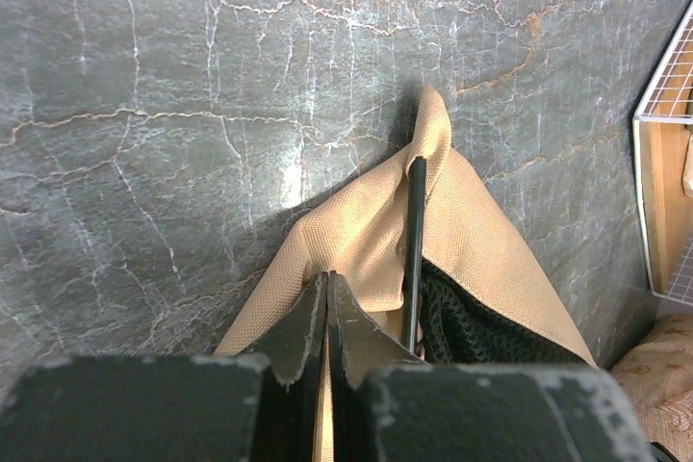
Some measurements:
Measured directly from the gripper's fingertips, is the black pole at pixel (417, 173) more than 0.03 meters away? Yes.
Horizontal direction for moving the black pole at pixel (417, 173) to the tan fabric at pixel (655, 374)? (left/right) Right.
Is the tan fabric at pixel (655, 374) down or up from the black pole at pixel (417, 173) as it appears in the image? Down.
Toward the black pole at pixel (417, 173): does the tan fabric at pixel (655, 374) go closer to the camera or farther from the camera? Closer.
